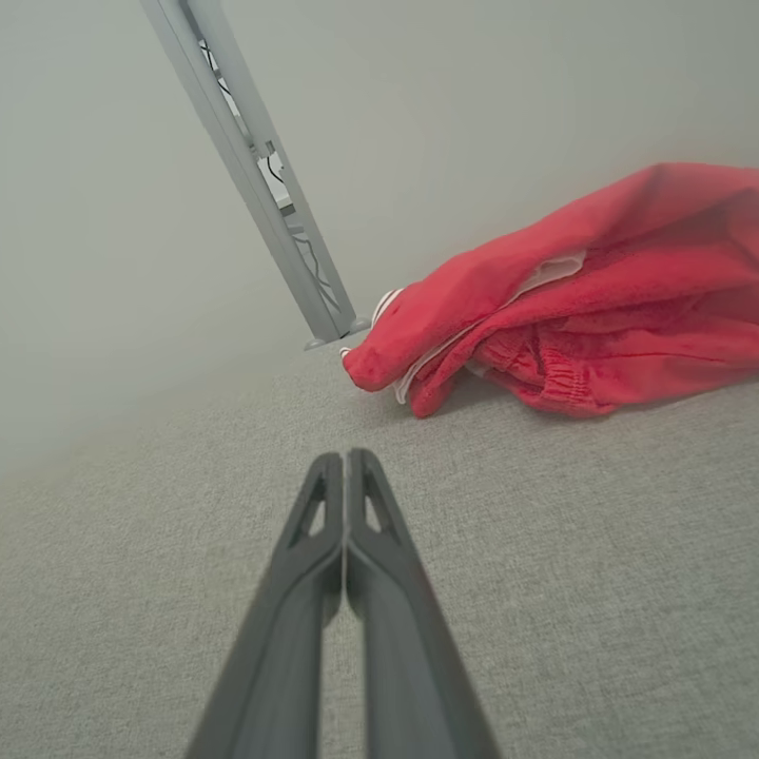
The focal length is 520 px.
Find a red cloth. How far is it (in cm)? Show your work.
Location: (702, 302)
Edges: (569, 204), (622, 404)
Apparent size = sqrt((622 - 569)^2 + (404 - 204)^2) = 207 px
True size: about 9.4 cm
Depth = focal length * true size / apparent size = 520 * 9.4 / 207 = 23.6 cm
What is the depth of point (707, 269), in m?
0.21
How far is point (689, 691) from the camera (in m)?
0.14
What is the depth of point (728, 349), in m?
0.21
